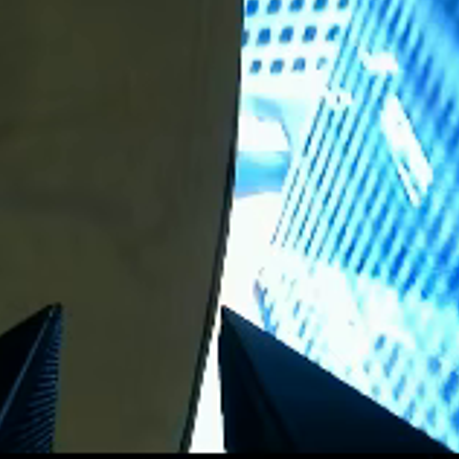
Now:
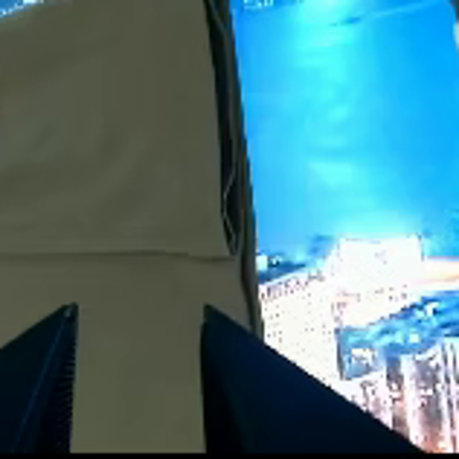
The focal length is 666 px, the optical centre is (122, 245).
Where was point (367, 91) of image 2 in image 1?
out of view
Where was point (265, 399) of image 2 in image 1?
on the gripper
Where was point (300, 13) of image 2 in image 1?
out of view
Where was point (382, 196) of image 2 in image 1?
out of view
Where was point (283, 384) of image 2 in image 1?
on the gripper
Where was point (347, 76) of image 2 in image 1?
out of view
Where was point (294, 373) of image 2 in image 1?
on the gripper
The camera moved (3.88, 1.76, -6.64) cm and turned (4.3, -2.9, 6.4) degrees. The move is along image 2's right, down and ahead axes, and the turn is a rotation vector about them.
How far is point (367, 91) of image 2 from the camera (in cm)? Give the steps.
Match in image 1: out of view, so can't triangulate
Depth by eye: about 31.0 cm
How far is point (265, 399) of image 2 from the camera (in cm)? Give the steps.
Match in image 1: it moves with the camera, so can't triangulate
Depth by eye: about 11.4 cm
